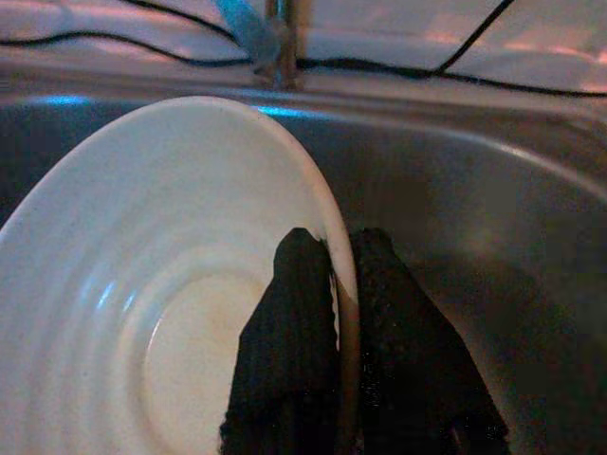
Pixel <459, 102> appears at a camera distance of 323 millimetres.
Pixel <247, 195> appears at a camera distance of 137 millimetres.
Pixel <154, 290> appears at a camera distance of 163 millimetres.
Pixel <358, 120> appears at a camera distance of 304 millimetres.
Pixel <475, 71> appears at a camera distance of 349 millimetres.
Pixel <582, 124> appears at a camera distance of 302 millimetres.
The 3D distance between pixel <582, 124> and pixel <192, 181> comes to 314 millimetres.
